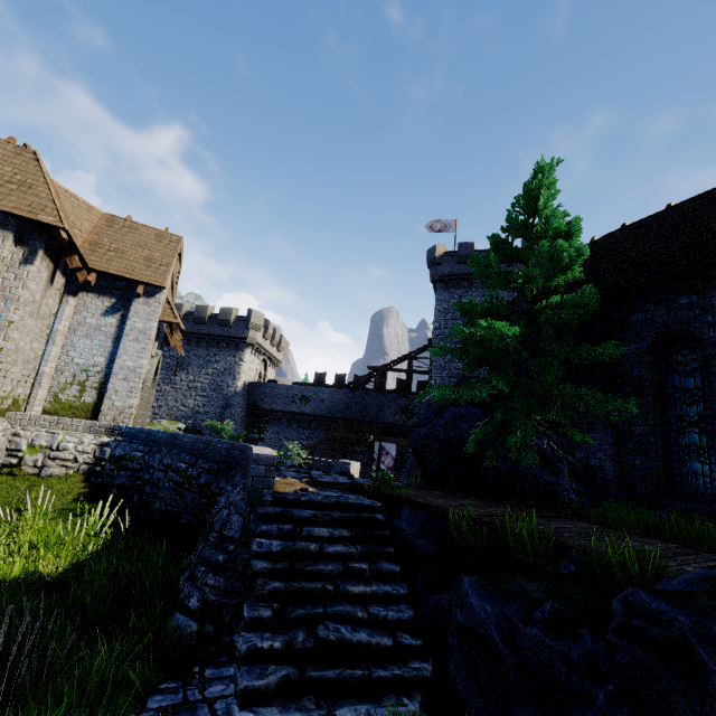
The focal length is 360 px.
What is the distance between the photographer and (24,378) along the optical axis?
11.2 metres

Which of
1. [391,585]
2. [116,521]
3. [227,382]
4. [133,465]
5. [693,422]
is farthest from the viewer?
[227,382]

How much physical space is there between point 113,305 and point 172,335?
334 cm

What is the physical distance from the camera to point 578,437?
7.39 meters

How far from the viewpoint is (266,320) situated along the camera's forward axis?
37219mm

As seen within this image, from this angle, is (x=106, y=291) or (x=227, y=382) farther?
(x=227, y=382)

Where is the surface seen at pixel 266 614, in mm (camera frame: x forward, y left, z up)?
(4336, 1104, -3110)

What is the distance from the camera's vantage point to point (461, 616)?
12.4 feet

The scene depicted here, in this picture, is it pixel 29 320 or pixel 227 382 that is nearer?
pixel 29 320

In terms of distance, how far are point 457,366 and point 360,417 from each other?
9.59 metres

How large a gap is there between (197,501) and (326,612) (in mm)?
5563

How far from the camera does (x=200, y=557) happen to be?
551cm

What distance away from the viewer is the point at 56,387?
1240 cm

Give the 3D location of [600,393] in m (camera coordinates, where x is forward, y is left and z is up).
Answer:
(7.38, -4.99, -0.73)

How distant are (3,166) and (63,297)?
409cm

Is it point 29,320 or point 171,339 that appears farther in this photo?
point 171,339

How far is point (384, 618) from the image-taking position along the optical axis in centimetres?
470

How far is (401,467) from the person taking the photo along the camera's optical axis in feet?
101

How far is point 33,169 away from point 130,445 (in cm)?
928

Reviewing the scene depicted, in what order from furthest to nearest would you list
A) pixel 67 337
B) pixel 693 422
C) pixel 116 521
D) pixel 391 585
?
1. pixel 67 337
2. pixel 116 521
3. pixel 693 422
4. pixel 391 585

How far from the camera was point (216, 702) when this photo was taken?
4.02m

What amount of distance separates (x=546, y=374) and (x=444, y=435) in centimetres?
302

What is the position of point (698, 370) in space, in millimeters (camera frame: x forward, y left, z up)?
(8586, -8170, -309)
